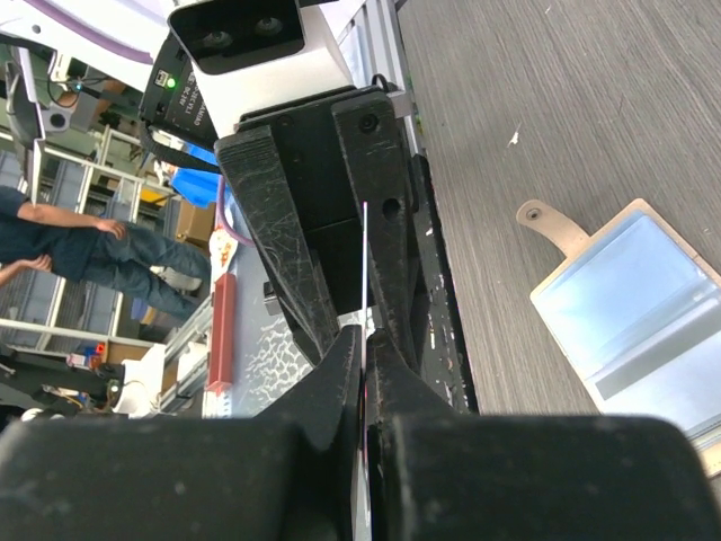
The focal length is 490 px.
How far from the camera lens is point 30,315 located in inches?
136.85

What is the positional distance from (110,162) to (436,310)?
4.654 m

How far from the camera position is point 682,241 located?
290mm

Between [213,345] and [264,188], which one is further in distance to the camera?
[213,345]

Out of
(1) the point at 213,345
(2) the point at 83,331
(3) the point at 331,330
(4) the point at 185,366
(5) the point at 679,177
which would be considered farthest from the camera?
(2) the point at 83,331

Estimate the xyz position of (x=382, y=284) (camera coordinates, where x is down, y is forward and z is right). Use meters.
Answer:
(0.005, 0.177, 0.008)

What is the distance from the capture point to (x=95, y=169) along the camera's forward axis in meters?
4.231

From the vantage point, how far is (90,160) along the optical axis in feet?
13.956

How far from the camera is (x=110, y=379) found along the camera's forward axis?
102.2 cm

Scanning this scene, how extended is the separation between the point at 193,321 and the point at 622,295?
0.840 m

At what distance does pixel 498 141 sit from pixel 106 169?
447.6cm

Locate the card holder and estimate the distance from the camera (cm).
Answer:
(678,337), 27.4 cm

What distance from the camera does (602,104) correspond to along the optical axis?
1.185 ft

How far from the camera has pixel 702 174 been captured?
290 mm

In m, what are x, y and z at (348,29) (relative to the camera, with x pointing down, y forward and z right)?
(-0.375, 0.763, -0.018)

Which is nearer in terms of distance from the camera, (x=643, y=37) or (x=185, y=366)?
(x=643, y=37)

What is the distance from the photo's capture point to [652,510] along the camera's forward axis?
0.096 feet

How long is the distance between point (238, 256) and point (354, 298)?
730mm
